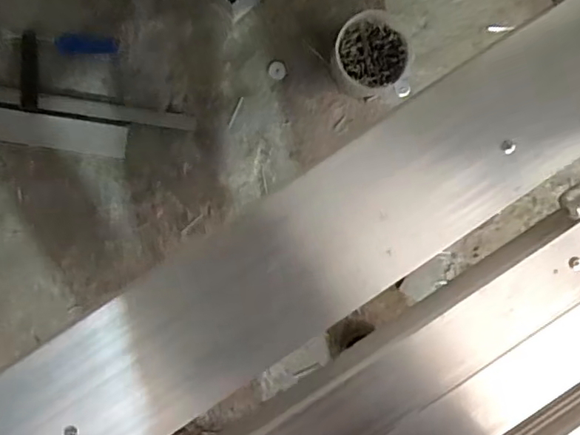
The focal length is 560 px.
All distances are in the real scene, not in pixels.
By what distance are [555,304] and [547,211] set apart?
67mm

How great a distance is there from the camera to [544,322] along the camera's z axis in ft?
1.329

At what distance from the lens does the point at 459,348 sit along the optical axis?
0.401m

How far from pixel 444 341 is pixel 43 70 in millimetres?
792

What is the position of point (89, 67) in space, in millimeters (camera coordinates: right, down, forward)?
(-326, -243, 908)

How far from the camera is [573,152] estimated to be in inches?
16.19

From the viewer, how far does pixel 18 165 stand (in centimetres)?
90.2

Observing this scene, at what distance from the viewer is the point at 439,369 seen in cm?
40.1

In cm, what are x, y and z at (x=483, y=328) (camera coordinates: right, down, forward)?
(13.9, 8.0, 40.0)

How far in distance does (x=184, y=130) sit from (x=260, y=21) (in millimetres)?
215

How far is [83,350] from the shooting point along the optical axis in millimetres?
372

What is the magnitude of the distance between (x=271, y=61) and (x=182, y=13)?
169 mm

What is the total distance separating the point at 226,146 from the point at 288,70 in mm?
163

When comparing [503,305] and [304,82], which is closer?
[503,305]

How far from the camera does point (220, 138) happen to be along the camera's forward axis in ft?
3.014

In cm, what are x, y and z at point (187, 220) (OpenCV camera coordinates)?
(-17.0, 0.6, 92.5)

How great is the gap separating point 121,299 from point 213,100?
59.4 cm

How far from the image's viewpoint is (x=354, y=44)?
2.855ft

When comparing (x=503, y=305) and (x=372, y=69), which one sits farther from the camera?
(x=372, y=69)

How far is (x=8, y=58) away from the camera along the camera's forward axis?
899 millimetres

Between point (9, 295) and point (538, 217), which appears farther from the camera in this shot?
point (9, 295)
